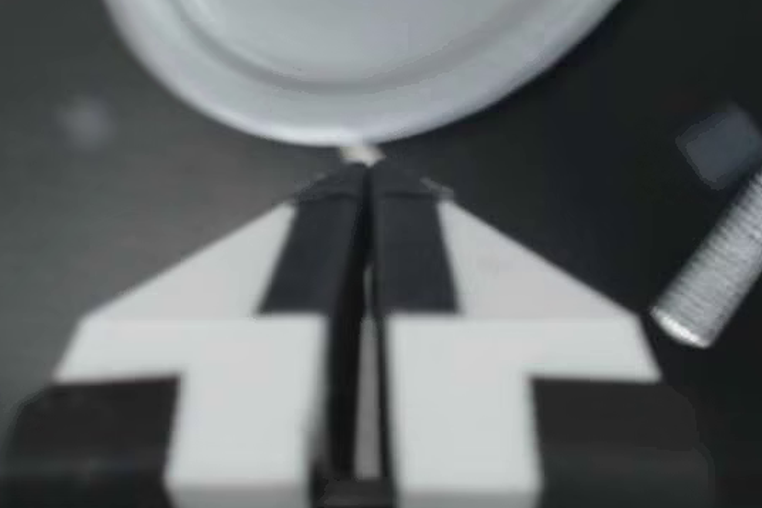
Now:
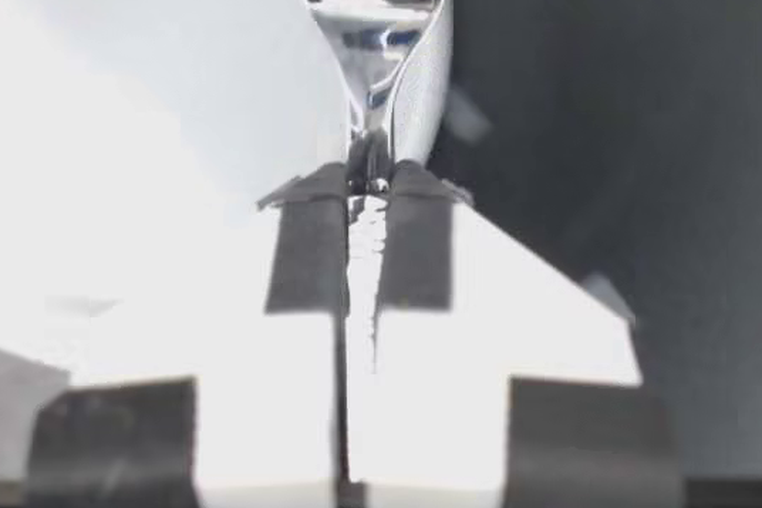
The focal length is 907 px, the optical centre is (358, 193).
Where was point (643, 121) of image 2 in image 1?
out of view
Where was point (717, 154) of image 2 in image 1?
out of view
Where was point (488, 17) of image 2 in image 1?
out of view
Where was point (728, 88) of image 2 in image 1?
out of view
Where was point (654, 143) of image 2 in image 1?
out of view
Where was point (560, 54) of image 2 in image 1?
out of view
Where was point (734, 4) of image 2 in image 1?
out of view
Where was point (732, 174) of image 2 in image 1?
out of view
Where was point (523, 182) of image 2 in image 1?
out of view
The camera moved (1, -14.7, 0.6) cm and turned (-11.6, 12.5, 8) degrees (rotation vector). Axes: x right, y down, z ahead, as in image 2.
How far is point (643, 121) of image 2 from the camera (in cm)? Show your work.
Match in image 1: out of view, so can't triangulate
Estimated depth ≈ 27.8 cm
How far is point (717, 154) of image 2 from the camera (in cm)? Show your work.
Match in image 1: out of view, so can't triangulate
Estimated depth ≈ 27.5 cm
